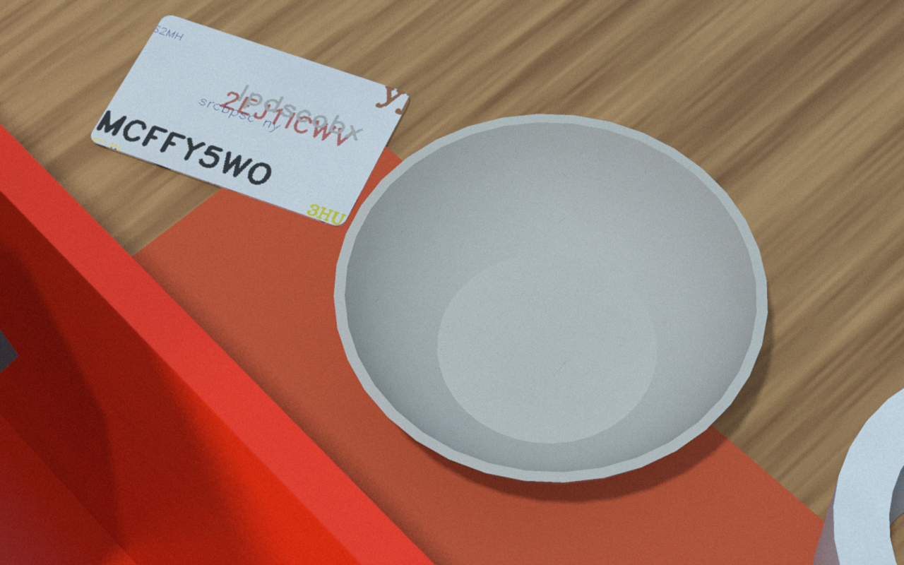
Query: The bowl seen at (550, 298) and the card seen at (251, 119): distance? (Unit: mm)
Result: Best guess: 113 millimeters.
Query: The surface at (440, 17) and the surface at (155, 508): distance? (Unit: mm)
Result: Best guess: 232 millimeters.
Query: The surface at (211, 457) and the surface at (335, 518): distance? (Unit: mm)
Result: Best guess: 47 millimeters.
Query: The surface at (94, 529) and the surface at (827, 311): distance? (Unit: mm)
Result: Best guess: 221 millimeters.
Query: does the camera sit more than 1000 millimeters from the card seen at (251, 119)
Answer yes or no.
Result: No
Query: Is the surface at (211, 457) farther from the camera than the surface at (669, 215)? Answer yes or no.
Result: No
